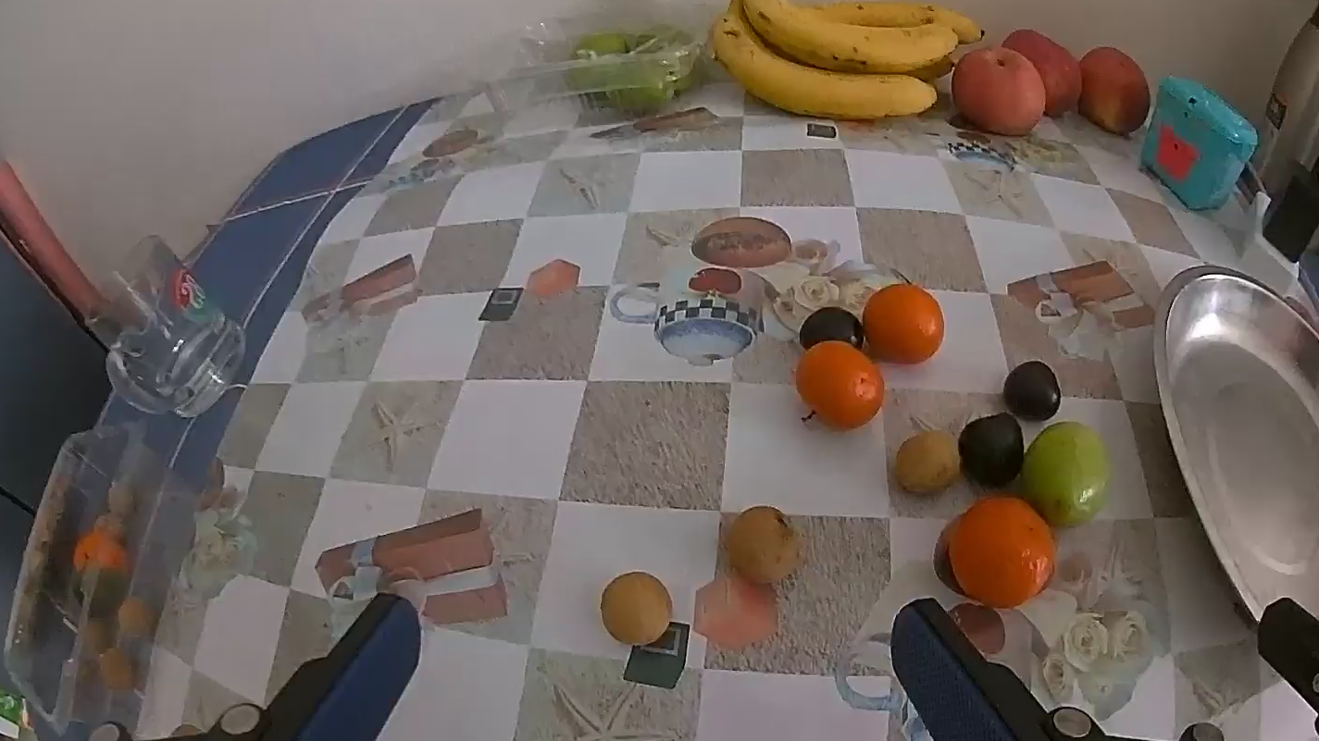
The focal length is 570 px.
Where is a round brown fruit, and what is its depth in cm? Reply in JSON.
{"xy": [761, 542], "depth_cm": 18.7}
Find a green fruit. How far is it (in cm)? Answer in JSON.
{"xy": [1064, 472], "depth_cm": 16.1}
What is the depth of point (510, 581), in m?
0.216
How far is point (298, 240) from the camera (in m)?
0.399
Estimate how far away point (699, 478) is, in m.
0.226
